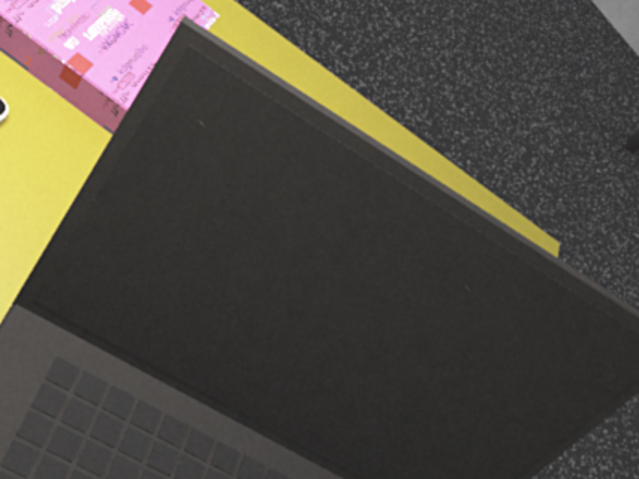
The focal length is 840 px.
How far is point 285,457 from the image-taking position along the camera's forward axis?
1.786 feet

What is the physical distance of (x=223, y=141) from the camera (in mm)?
434

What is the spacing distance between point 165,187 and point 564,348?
0.247 meters

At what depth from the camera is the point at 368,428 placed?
21.09 inches

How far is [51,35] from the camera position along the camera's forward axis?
0.587 m

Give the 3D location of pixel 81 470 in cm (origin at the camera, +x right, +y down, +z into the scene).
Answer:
(-13.5, 13.1, 46.7)

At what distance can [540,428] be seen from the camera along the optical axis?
53.0 centimetres

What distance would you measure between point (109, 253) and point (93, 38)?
0.210 m

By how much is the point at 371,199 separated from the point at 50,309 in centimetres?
20.4

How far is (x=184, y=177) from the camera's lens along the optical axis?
0.446m

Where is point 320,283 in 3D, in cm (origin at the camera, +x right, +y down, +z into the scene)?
(0.1, 2.5, 47.9)

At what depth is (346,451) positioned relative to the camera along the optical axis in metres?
0.547

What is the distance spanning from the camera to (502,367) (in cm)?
50.6

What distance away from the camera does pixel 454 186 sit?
806 mm

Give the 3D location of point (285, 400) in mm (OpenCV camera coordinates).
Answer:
(-22, 101, 526)
